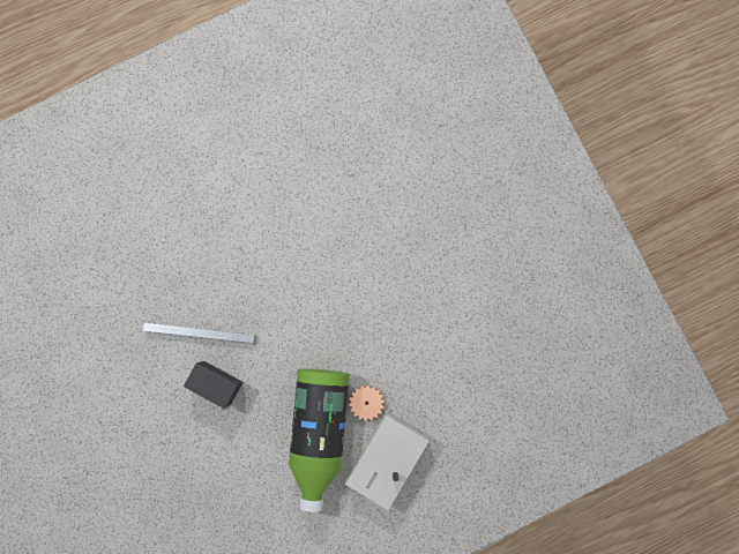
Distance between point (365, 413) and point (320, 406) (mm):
82 millimetres
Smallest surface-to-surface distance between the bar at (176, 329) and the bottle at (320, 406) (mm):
74 millimetres
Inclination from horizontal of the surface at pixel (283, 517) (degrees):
0°
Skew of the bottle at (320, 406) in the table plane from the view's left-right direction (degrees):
85°
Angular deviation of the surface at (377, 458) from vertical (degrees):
90°
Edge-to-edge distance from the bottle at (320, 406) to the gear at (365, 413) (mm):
9 millimetres
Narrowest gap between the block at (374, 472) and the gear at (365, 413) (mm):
5 millimetres
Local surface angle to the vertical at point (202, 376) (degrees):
90°
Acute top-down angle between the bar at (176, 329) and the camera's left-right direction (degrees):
6°
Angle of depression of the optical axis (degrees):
86°
